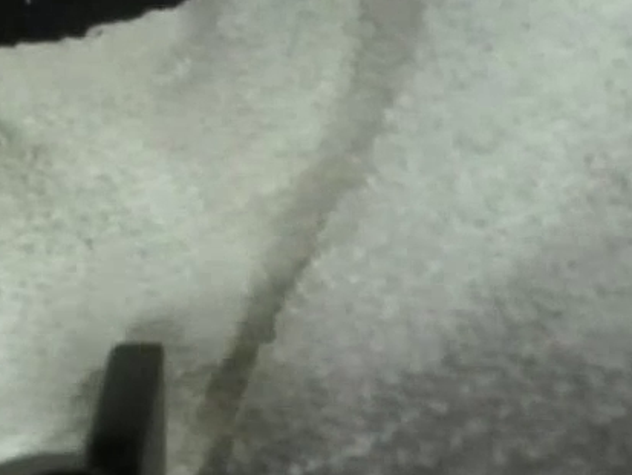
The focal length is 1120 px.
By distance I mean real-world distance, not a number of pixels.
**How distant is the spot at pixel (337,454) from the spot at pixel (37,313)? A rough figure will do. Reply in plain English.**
They're about 5 cm apart.

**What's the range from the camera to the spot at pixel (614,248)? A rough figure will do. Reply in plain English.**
It's about 15 cm away.

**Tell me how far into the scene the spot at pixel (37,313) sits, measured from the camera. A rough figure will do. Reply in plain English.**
Its depth is about 18 cm.

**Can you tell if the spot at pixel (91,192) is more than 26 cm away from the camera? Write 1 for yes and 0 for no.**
0

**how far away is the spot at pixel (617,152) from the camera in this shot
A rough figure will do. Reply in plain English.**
Close to 15 cm.

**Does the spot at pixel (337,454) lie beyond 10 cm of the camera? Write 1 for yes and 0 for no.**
1

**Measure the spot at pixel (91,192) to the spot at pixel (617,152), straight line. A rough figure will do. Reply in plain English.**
About 8 cm.

